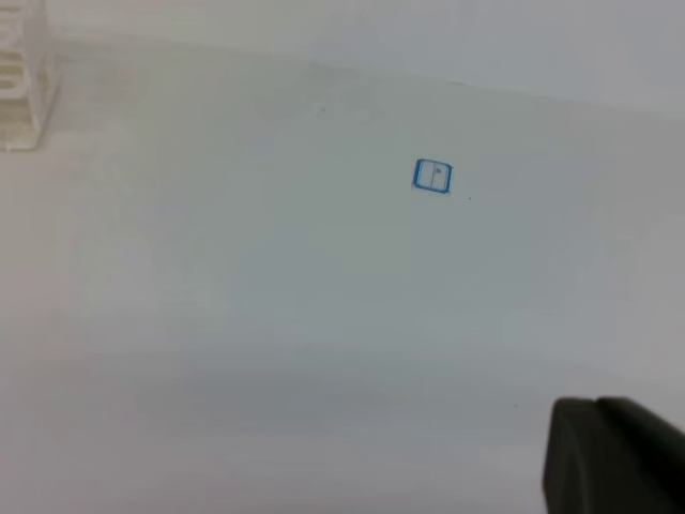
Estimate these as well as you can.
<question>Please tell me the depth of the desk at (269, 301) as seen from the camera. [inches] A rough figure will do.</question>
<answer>It's about 12in away.</answer>
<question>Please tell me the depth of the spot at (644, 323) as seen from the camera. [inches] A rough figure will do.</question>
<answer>It's about 12in away.</answer>
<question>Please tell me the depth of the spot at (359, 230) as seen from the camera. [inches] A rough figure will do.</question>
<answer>It's about 13in away.</answer>
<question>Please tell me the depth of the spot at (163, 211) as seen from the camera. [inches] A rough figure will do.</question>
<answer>It's about 13in away.</answer>
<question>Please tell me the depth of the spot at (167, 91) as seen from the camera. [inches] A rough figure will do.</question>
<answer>It's about 16in away.</answer>
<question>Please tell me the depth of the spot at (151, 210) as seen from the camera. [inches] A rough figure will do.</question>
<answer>It's about 13in away.</answer>
